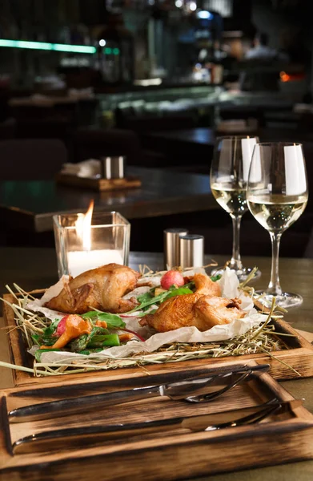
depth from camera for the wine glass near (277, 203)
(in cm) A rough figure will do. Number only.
130
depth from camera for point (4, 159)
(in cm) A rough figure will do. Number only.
300
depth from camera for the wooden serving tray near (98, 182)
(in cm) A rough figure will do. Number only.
246
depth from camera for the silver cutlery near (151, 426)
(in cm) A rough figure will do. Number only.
94
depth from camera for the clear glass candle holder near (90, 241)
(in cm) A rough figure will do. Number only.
140
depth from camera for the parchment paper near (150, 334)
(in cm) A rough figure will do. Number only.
116
